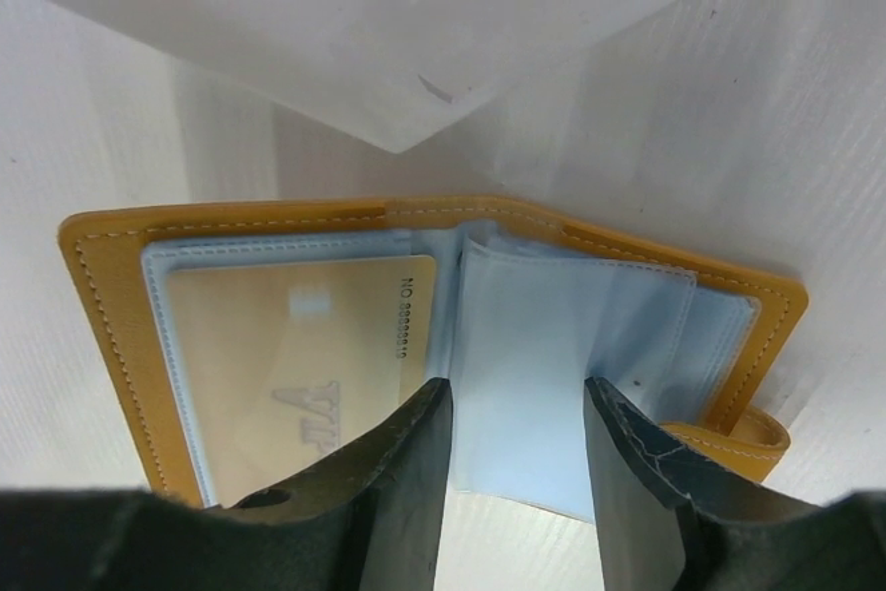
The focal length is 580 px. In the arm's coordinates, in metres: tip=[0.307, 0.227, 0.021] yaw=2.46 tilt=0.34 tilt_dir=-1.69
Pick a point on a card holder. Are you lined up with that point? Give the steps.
Card holder: pixel (555, 301)
Where the gripper would land: (520, 373)
Error right in the picture ≈ 0.008 m
Error up in the picture ≈ 0.025 m
Picture right, in the arm's axes = (cos(yaw), sin(yaw)) = (cos(2.46), sin(2.46)) = (-0.777, 0.630)
Picture up, in the arm's axes = (-sin(yaw), cos(yaw)) = (-0.630, -0.777)
Move = error right × picture right + error up × picture up = 0.008 × (-0.777, 0.630) + 0.025 × (-0.630, -0.777) = (-0.022, -0.014) m
New position = tip + move = (0.307, 0.227) + (-0.022, -0.014) = (0.285, 0.213) m
Distance to move = √((-0.022)² + (-0.014)²) = 0.026 m
Lined up (within 0.02 m)? 0.026 ≥ 0.02, so no
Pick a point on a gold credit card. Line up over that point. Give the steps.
Gold credit card: pixel (298, 333)
Where the gripper would land: (520, 373)
Error right in the picture ≈ -0.048 m
Error up in the picture ≈ 0.021 m
Picture right, in the arm's axes = (cos(yaw), sin(yaw)) = (cos(2.46), sin(2.46)) = (-0.777, 0.630)
Picture up, in the arm's axes = (-sin(yaw), cos(yaw)) = (-0.630, -0.777)
Move = error right × picture right + error up × picture up = -0.048 × (-0.777, 0.630) + 0.021 × (-0.630, -0.777) = (0.024, -0.047) m
New position = tip + move = (0.307, 0.227) + (0.024, -0.047) = (0.331, 0.180) m
Distance to move = √(0.024² + (-0.047)²) = 0.053 m
Lined up already (within 0.02 m)? 0.053 ≥ 0.02, so no
